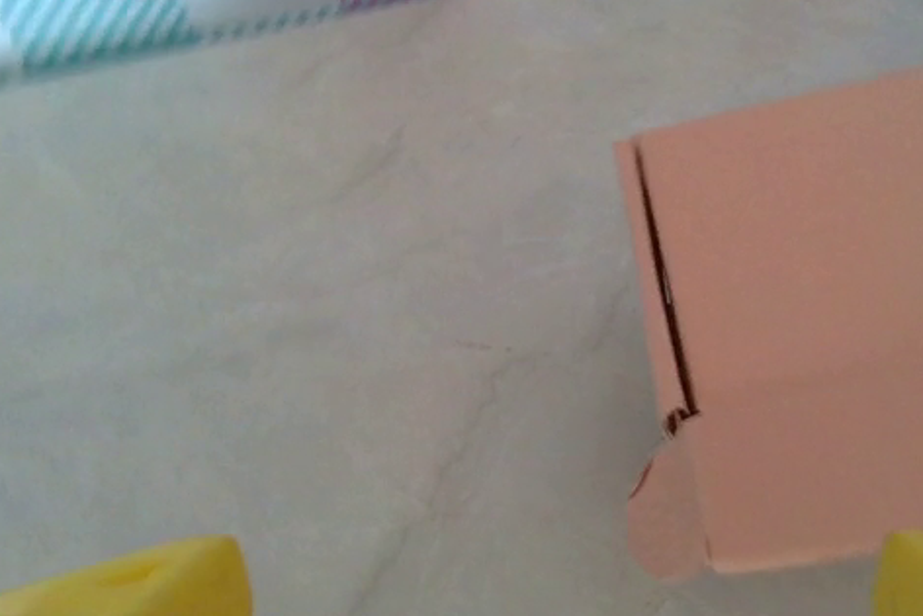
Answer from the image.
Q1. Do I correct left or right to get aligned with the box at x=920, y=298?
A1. right

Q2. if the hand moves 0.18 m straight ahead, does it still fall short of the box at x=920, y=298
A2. No.

